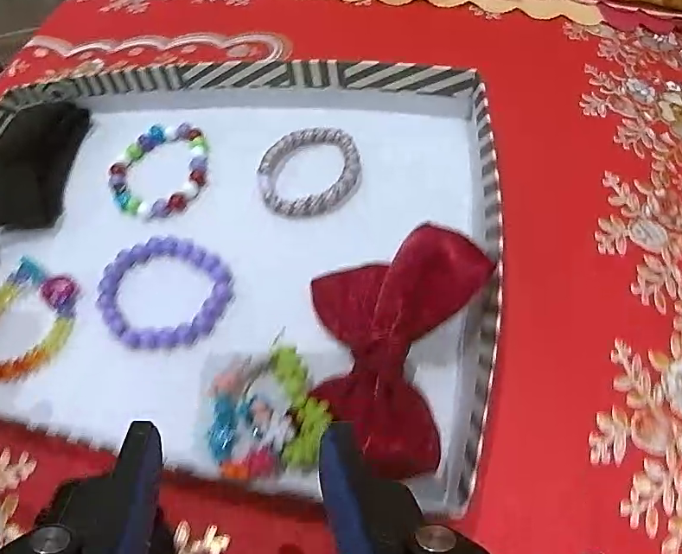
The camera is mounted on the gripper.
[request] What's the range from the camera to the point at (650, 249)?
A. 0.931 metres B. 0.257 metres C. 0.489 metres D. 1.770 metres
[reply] B
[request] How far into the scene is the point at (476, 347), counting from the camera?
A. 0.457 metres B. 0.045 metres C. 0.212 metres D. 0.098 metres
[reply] C
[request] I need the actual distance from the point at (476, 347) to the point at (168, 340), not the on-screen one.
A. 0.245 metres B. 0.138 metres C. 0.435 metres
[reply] B
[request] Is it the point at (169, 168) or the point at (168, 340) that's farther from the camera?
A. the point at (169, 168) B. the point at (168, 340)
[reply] A
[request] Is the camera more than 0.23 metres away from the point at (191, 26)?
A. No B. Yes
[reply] B
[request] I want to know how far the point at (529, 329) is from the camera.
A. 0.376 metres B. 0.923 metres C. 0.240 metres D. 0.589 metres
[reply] C
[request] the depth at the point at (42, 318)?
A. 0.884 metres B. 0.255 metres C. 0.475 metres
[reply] B
